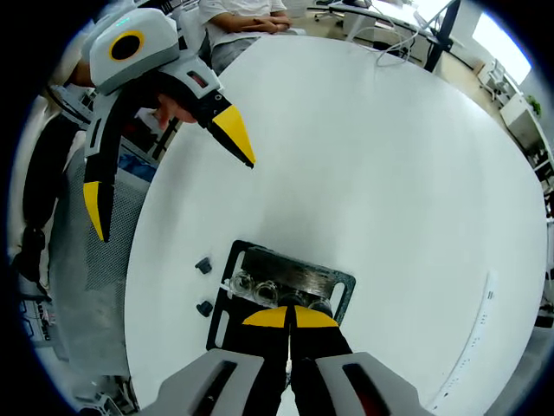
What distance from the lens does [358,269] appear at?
0.182 metres

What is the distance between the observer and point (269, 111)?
23.6cm

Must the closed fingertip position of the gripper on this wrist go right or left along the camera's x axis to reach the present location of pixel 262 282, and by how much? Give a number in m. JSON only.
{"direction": "left", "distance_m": 0.023}

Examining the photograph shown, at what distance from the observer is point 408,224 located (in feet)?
0.605

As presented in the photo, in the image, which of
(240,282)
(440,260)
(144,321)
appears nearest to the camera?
(240,282)

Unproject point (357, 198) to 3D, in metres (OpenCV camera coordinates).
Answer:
(0.081, -0.024, 0.197)

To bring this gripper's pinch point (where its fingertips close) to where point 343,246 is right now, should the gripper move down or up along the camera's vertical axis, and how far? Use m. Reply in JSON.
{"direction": "up", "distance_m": 0.033}

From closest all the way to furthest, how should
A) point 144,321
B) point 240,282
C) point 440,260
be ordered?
point 240,282
point 440,260
point 144,321

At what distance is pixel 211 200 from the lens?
0.215 m

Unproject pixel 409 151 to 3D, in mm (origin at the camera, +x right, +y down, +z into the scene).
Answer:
(174, -96, 203)

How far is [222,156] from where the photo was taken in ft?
0.745

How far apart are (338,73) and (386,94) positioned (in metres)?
0.095

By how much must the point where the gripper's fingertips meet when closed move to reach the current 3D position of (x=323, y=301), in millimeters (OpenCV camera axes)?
(26, 3, 9)

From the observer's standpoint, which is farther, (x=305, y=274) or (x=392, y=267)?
(x=392, y=267)

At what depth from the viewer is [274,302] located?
13.5 centimetres

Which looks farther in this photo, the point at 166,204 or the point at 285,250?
the point at 166,204

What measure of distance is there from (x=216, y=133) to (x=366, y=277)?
19.8 cm

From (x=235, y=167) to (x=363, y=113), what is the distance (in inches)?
7.86

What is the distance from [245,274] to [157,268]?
158mm

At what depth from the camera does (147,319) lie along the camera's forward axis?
19.1cm

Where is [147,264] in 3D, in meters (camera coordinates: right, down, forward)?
(-0.203, 0.066, 0.208)

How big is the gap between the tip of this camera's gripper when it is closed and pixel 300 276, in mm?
25

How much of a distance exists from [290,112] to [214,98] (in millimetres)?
151

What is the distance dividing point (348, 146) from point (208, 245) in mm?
212

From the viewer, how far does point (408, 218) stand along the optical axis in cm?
18.6

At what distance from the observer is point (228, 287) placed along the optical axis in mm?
146

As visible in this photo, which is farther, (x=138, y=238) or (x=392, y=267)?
(x=138, y=238)
